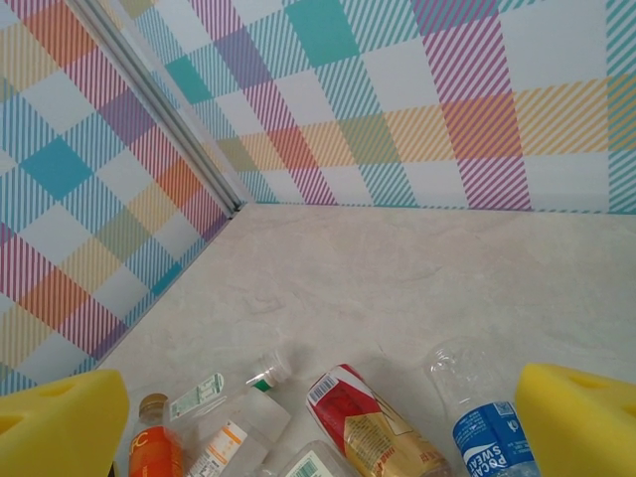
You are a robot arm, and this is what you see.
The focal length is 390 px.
**Question:** Quick check: fingertips to the white cap located at [265, 414], along the approach axis, how far? Use inches. Answer in JSON.
**Answer:** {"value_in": 8.9}

**Question:** Is the white label located at [229, 439] beyond where the jaws end up after a 10 in advance along their pointing direction? Answer in JSON.
**Answer:** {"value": false}

**Question:** Teleop check — nudging the hand 2 in forward, would it still be short of the bottle located at [489, 436]? Answer in JSON.
**Answer:** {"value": true}

**Question:** You're looking through the wrist camera. How would you move to aim straight at the white cap located at [265, 414]? Use inches. Answer in JSON. Use signs: + is right and up.
**Answer:** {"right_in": -2.1, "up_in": -11.2}

**Question:** From the wrist cam's point of view, where is the bottle located at [489, 436] relative to the gripper's aim, horizontally and vertically? Use inches. Answer in JSON. Count right and up as positive.
**Answer:** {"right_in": 5.2, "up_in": -7.6}

**Question:** Should the jaws be shifted right to match up with the white label located at [229, 439]? Answer in JSON.
**Answer:** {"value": false}

